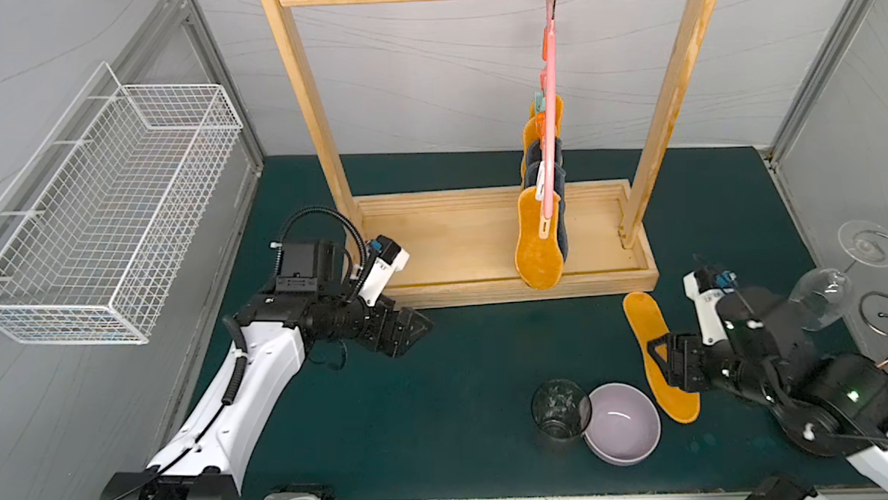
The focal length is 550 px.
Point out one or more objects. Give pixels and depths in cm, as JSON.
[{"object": "white wire basket", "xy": [141, 167], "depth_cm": 77.6}, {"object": "hanging wine glass", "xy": [868, 243], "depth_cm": 68.0}]
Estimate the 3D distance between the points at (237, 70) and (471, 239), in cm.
57.7
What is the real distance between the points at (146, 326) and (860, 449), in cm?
71.9
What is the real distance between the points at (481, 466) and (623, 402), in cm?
24.0
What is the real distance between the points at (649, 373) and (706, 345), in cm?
28.0
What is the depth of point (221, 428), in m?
0.457
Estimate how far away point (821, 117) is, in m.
1.122
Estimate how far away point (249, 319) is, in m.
0.575
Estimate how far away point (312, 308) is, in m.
0.609
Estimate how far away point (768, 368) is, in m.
0.535
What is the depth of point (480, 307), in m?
0.983
